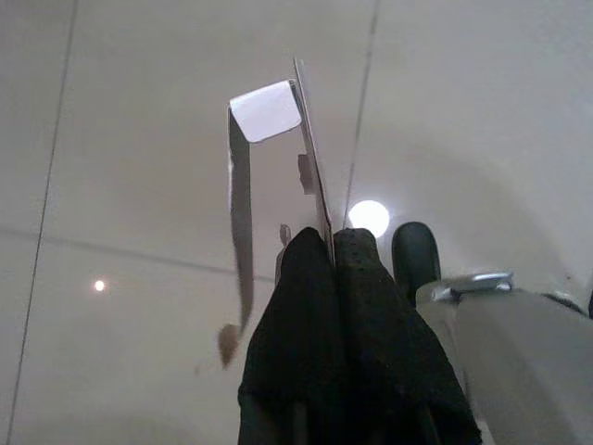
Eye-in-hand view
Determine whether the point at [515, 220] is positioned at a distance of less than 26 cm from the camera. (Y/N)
N

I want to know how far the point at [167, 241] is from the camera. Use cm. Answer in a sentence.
It's 64.0 cm away.

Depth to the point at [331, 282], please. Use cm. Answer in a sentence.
It's roughly 7.4 cm from the lens.

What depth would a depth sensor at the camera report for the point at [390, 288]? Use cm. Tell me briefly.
Maybe 7.2 cm.

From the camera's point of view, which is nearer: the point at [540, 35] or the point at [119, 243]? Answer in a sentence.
That would be the point at [540, 35].

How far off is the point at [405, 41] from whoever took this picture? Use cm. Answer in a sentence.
Its depth is about 58.1 cm.

